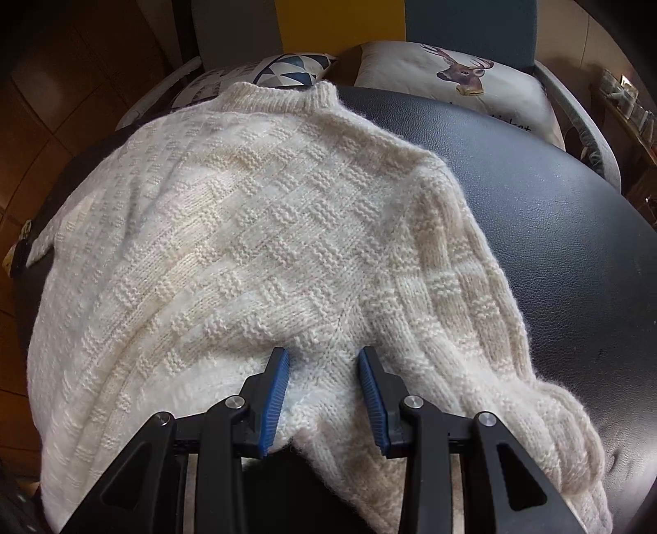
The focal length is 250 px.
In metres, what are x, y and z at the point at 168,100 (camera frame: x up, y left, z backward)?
(0.644, 0.535, -0.578)

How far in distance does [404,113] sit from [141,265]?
0.863 feet

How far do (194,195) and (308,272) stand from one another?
111mm

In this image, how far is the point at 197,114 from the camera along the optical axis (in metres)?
0.223

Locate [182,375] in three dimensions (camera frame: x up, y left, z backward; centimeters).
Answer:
(-5.2, 8.2, -12.5)

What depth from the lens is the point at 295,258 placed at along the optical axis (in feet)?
0.464

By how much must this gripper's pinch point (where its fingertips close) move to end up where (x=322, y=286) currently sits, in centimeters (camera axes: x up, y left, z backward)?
(3.6, 0.1, -0.4)

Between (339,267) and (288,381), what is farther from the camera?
(339,267)

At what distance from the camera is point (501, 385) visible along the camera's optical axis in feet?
0.326

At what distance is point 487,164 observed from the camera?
0.528 feet

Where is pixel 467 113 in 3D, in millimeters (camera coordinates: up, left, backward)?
(183, -153, -189)

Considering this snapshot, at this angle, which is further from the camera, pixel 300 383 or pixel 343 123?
pixel 343 123

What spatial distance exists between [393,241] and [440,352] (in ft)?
0.210

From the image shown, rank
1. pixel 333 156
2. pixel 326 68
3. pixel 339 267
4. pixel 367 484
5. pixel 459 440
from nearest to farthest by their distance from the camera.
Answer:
pixel 459 440 < pixel 367 484 < pixel 339 267 < pixel 333 156 < pixel 326 68

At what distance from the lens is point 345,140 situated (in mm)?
169

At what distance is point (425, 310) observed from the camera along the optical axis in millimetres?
121

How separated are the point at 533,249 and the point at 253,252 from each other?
19.0 centimetres

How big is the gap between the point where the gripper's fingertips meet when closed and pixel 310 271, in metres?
0.046

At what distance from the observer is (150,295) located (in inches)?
5.43

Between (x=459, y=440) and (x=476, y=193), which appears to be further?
(x=476, y=193)

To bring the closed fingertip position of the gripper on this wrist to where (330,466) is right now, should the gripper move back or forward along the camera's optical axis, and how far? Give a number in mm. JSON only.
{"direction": "back", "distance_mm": 28}

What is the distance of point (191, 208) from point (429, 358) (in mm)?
180

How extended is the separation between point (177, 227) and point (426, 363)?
0.576 ft

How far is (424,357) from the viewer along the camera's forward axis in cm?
10.9

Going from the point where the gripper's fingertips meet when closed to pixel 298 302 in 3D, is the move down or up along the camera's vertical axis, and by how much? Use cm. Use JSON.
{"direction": "up", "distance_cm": 2.8}

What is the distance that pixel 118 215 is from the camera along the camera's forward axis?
18.9cm

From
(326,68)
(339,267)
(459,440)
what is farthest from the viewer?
(326,68)
